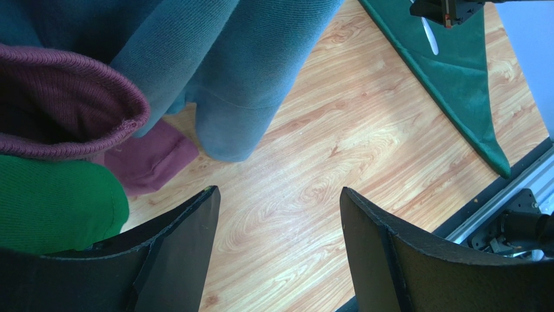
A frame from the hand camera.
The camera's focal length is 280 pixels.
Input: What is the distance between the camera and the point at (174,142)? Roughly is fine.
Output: approx. 35 centimeters
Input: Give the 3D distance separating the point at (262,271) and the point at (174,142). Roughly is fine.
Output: approx. 20 centimeters
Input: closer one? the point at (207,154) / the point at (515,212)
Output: the point at (207,154)
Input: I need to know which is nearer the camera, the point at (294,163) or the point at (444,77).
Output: the point at (294,163)
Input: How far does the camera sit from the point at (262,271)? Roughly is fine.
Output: approx. 37 centimeters
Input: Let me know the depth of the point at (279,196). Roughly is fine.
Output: approx. 39 centimeters
